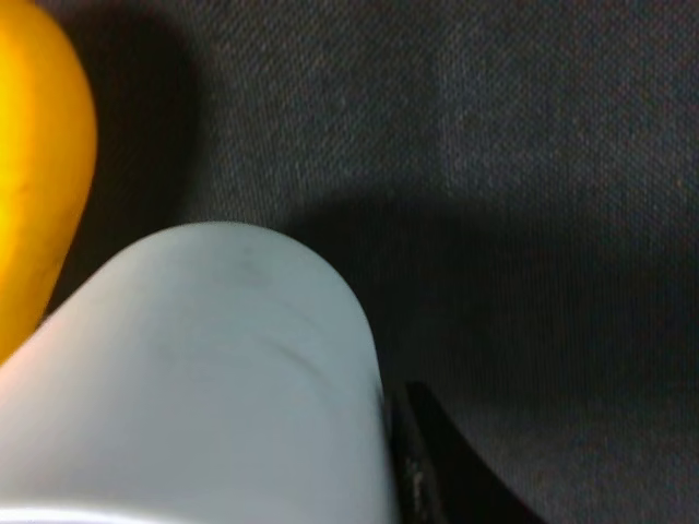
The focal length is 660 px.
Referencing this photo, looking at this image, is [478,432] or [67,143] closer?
[67,143]

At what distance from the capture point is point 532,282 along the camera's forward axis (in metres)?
0.213

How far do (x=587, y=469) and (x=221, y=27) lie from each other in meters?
0.186

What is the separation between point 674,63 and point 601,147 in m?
0.031

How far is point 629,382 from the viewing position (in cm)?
22.3

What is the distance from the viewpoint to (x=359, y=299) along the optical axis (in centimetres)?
21.2

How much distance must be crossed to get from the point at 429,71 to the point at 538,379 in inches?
4.16

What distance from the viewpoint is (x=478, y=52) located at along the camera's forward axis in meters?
0.195

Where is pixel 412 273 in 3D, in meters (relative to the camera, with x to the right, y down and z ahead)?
(0.019, 0.003, 0.210)

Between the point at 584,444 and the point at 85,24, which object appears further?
the point at 584,444

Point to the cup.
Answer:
[198,372]

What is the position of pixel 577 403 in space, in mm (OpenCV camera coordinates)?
(75, 47, 224)

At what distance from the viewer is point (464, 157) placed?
0.203 meters

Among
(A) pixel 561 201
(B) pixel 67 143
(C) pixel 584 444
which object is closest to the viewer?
(B) pixel 67 143

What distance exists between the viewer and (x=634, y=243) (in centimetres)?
21.2

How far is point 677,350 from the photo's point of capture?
0.221 m

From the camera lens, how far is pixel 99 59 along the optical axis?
0.190 meters

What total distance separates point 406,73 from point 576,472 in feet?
0.478
